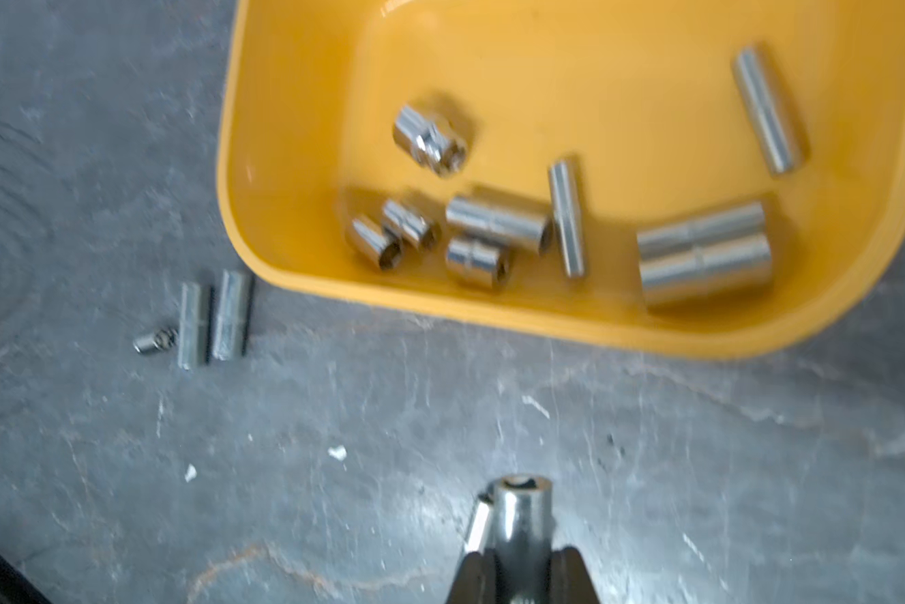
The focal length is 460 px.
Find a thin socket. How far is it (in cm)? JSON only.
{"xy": [767, 112], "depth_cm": 17.1}
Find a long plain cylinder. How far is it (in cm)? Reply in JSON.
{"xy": [699, 271], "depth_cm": 17.0}
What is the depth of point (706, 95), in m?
0.186
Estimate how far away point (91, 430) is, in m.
0.326
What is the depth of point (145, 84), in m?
0.322
